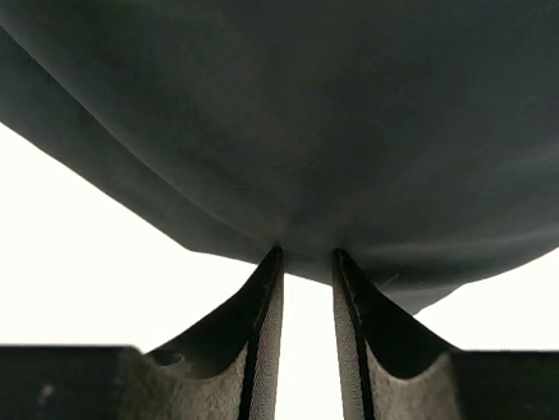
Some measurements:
How far back from the lens is point (340, 137)? Use centimetres. Tell me briefly.
Around 11.2 cm.
How far back from the lens is point (302, 44)? Use centimetres. Tell me briefly.
Around 9.6 cm.
How far back from the lens is point (536, 67)? Use centimetres. Tell me briefly.
Around 9.5 cm.
How far back from the lens is point (212, 205)? Use centimetres. Tell me briefly.
Around 14.2 cm.
How far back from the lens is point (288, 182)? Use centimetres. Tell me briefly.
Around 12.5 cm.
